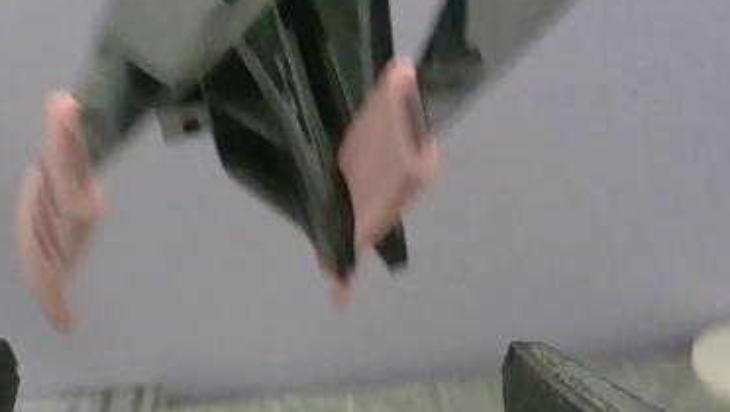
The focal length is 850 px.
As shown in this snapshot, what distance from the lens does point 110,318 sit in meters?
0.751

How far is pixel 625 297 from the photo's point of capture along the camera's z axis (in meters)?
0.805

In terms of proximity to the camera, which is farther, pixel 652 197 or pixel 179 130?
pixel 652 197

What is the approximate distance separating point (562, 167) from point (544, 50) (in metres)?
0.105

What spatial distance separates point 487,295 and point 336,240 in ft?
1.940

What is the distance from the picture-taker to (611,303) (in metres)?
0.806

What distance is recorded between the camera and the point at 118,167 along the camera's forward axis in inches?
27.27

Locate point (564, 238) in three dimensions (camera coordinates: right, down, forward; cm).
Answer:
(17.4, 3.0, 77.1)

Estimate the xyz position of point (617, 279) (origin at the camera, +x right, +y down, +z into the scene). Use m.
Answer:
(0.228, 0.068, 0.795)

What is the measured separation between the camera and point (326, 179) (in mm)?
210

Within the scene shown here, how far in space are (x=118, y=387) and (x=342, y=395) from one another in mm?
213

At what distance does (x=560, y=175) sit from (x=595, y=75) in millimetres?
88

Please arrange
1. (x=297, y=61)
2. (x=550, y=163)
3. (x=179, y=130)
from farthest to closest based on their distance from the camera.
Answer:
(x=550, y=163), (x=179, y=130), (x=297, y=61)

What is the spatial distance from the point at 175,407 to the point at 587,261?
404mm

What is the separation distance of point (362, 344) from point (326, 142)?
0.594 meters

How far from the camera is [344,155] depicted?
0.204 metres

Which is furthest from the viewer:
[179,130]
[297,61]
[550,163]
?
[550,163]

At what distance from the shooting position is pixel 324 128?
21.6 centimetres

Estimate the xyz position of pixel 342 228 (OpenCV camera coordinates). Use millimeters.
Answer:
(-6, 6, 209)

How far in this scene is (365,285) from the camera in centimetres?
76.6

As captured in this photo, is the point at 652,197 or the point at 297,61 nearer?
the point at 297,61

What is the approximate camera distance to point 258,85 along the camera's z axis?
0.765 ft
